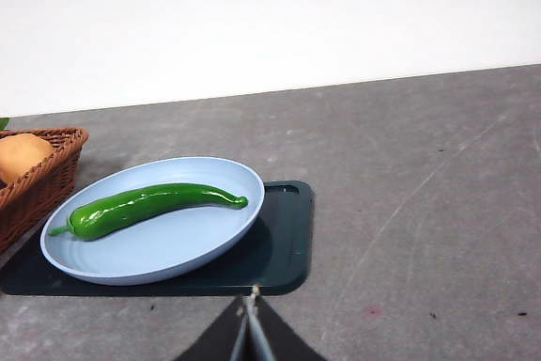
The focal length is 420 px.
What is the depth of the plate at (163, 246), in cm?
35.0
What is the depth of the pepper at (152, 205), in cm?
37.3
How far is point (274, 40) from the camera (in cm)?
67.7
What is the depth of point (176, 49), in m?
0.704
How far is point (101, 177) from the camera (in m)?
0.528
